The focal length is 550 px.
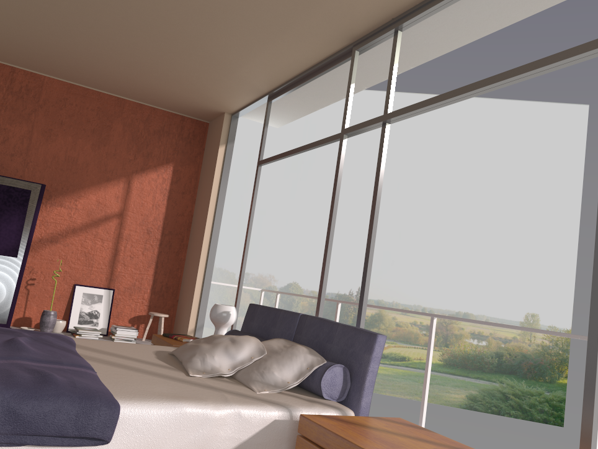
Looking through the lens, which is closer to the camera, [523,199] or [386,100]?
[386,100]

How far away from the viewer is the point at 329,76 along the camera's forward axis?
17.2ft

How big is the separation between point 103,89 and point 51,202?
4.88 ft

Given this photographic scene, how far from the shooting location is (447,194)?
22.9 meters

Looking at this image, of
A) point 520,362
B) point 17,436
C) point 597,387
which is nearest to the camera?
point 17,436

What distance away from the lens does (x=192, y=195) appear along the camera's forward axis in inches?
281

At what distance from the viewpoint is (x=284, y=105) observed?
246 inches

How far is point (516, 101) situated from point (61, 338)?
75.3ft

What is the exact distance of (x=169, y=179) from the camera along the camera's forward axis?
7.01m

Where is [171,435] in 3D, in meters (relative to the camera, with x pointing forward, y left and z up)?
(2.23, 0.52, -0.85)

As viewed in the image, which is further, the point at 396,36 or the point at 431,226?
the point at 431,226

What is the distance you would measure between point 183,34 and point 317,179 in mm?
19284

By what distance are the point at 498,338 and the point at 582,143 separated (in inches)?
336

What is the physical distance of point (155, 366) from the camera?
307cm

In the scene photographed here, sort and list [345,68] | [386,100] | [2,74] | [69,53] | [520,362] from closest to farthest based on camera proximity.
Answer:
[386,100]
[345,68]
[69,53]
[2,74]
[520,362]

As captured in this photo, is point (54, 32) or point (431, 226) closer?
point (54, 32)

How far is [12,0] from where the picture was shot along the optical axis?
4.62m

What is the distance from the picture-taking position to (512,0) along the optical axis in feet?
11.8

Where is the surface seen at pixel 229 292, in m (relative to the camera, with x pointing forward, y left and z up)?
(23.94, 3.04, -2.97)

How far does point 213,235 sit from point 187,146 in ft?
4.35

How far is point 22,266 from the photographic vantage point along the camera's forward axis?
5.77 metres

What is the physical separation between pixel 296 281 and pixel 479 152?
9.35 metres

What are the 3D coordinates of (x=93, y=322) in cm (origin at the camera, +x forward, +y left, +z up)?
(642, 240, -115)
